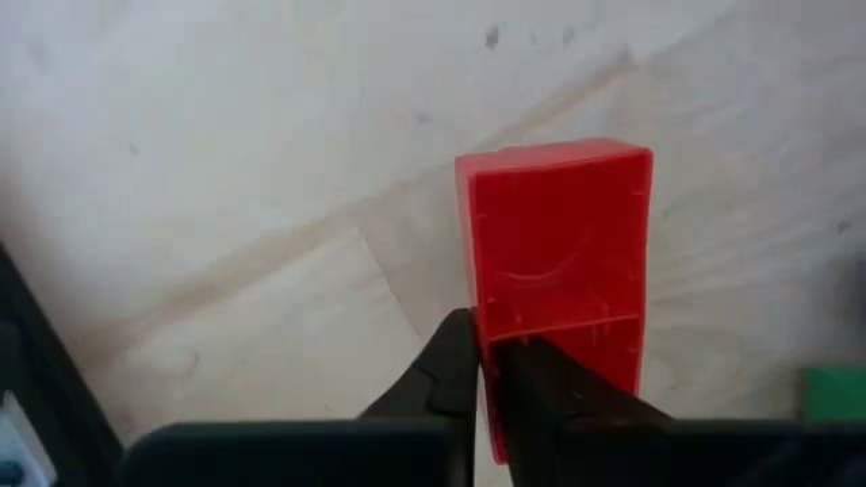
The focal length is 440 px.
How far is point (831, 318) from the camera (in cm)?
12.0
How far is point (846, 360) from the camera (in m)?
0.121
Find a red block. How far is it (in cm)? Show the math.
Position in the image: (551, 198)
Endpoints: (475, 309), (645, 290)
Span in pixels = sqrt((645 - 475)**2 + (309 - 290)**2) = 171 px
True span ~ 3.2 cm
Depth = focal length * true span / span in pixels = 440 * 3.2 / 171 = 8.2 cm
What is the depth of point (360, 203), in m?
0.132
